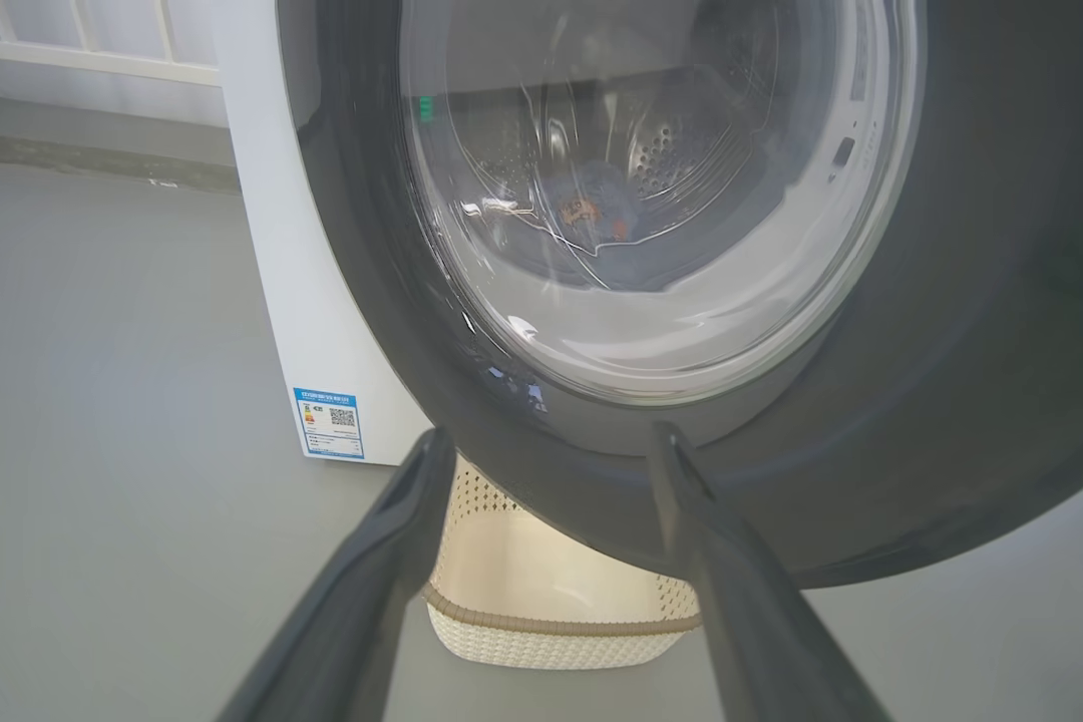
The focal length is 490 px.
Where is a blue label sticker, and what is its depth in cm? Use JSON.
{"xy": [327, 409], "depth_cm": 52.3}
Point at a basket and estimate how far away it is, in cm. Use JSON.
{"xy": [540, 605], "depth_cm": 50.5}
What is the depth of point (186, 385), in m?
0.650
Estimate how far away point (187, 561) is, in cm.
47.4
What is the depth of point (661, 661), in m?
0.475
